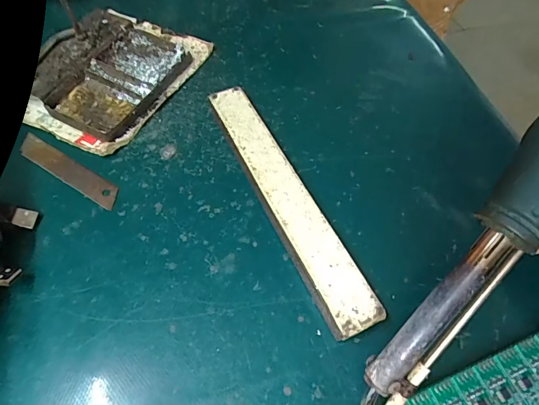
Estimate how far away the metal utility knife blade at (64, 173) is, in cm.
27.8
